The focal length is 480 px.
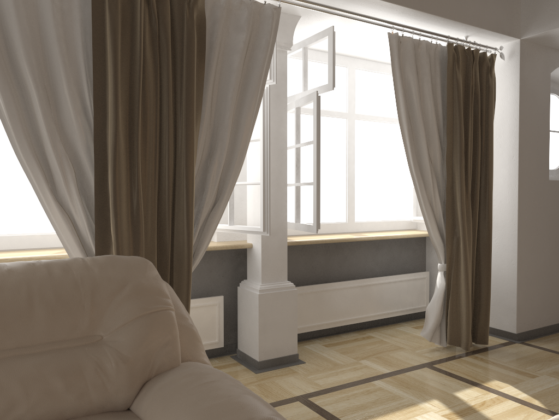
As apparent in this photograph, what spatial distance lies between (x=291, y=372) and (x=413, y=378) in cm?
75

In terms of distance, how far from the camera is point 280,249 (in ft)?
10.6

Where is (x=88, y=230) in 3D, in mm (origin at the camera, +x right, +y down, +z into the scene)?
(-882, 95, 2237)

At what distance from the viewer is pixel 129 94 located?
2.28m

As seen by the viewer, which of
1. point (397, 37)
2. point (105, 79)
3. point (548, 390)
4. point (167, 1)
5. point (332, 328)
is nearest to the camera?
point (105, 79)

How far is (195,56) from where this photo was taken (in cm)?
241

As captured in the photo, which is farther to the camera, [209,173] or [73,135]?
[209,173]

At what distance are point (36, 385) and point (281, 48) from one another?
8.13ft

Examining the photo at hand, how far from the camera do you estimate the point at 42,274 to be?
1580mm

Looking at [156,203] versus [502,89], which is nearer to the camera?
[156,203]

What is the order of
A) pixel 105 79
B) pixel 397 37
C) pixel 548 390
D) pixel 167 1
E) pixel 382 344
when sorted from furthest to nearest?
pixel 382 344
pixel 397 37
pixel 548 390
pixel 167 1
pixel 105 79

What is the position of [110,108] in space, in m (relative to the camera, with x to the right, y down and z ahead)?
(-0.76, -0.46, 2.19)

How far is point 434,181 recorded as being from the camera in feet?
11.3

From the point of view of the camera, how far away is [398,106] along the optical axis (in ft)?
10.8

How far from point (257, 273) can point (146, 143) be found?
1243 millimetres

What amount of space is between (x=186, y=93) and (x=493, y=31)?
2.39 meters

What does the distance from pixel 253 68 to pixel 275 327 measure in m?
1.63

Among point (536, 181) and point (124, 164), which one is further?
point (536, 181)

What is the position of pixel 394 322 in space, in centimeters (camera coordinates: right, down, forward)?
(101, 99, 425)

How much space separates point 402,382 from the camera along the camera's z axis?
2.91 m

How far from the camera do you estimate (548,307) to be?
155 inches

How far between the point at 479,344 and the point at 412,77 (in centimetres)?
201

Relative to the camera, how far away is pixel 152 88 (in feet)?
7.72
